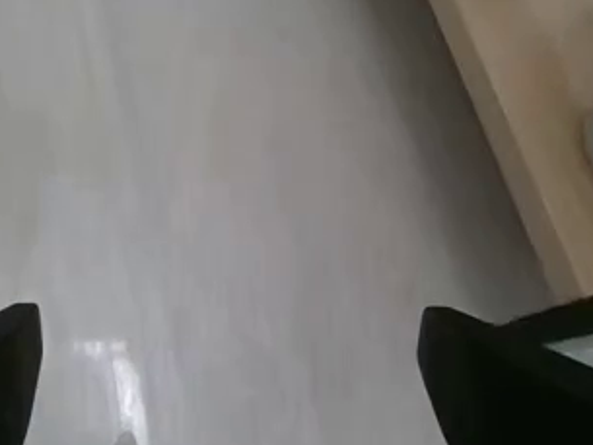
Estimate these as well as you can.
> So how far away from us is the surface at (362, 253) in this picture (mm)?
Maybe 265 mm.
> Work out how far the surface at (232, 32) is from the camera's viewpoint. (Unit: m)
About 0.281 m from the camera.
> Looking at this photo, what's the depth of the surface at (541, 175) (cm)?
The depth is 26.0 cm.
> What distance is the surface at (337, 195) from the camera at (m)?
0.271 m or so.
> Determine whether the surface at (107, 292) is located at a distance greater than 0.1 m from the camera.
Yes
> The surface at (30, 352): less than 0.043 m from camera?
No
